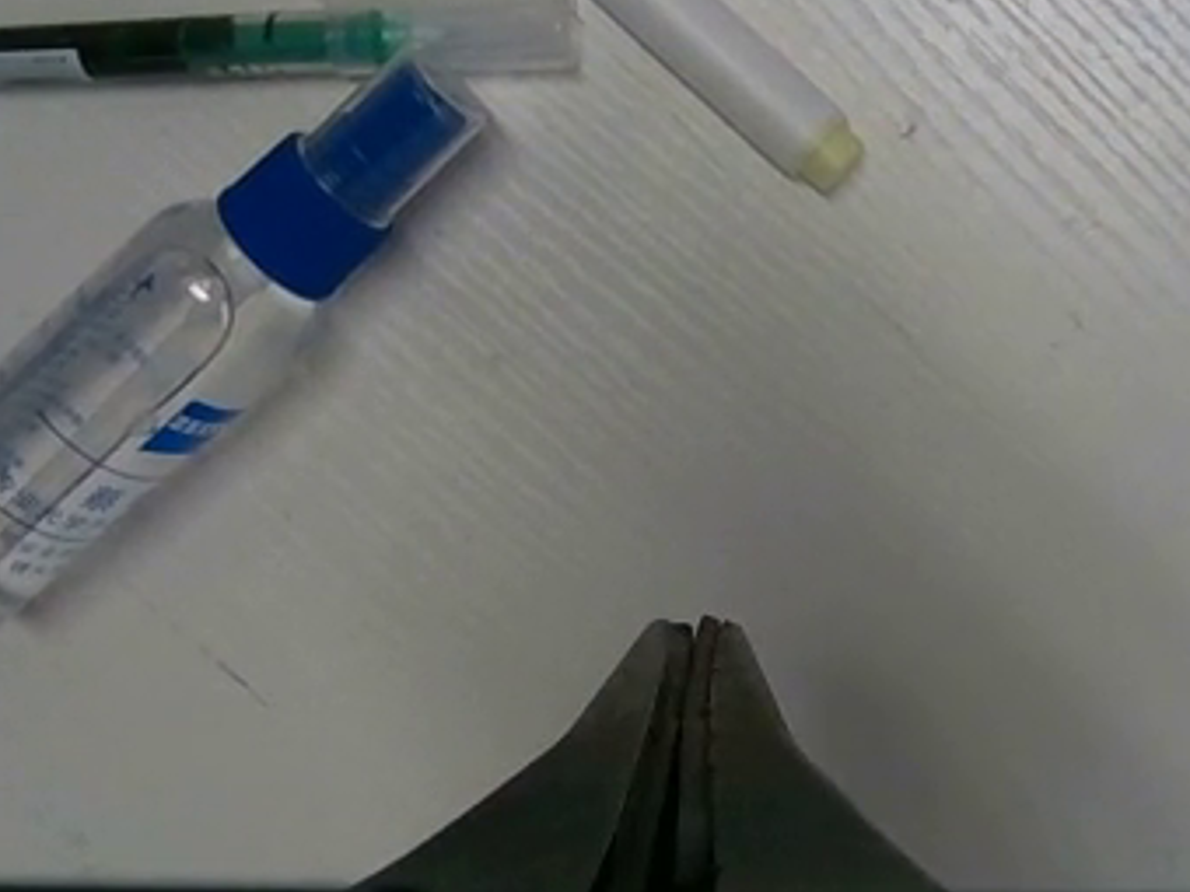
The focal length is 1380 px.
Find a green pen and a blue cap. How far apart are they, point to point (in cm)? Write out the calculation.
Green pen: pixel (477, 26), depth ≈ 22.4 cm
Blue cap: pixel (313, 211), depth ≈ 21.2 cm
Difference across the image ≈ 4.0 cm
Depth difference = 22.4 − 21.2 = 1.2 cm
Straight-line distance = √(difference across the image² + depth difference²) = √(4.0² + 1.2²) = 4.2 cm
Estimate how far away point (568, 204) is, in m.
0.229
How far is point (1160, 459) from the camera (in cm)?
22.6
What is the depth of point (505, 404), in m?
0.238
